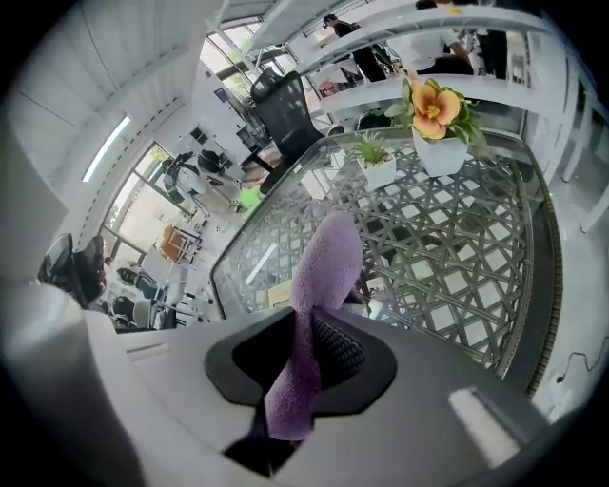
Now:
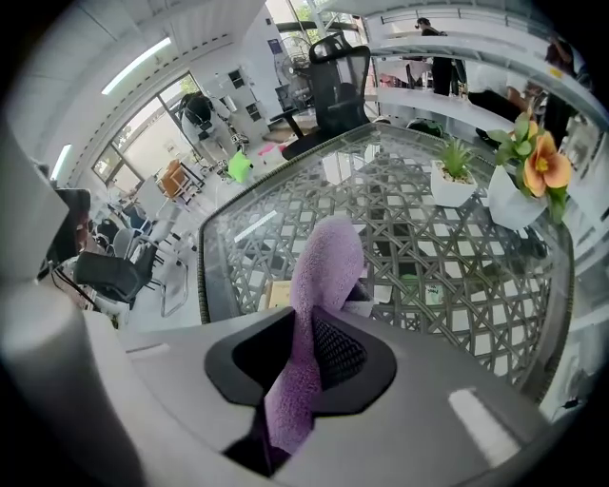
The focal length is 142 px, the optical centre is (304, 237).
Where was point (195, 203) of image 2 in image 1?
[198, 259]
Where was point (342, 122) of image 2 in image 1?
[300, 144]
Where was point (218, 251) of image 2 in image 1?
[228, 287]
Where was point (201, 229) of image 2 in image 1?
[210, 278]
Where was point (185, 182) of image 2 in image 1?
[183, 243]
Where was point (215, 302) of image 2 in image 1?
hidden
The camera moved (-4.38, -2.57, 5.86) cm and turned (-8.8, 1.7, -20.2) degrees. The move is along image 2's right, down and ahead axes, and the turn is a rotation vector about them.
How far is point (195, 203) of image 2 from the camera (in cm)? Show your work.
In image 1: (198, 259)
Lens distortion: too large to triangulate
Estimated depth ≈ 229.4 cm
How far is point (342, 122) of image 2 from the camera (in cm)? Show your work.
In image 1: (300, 144)
Lens distortion: too large to triangulate
Estimated depth ≈ 85.1 cm
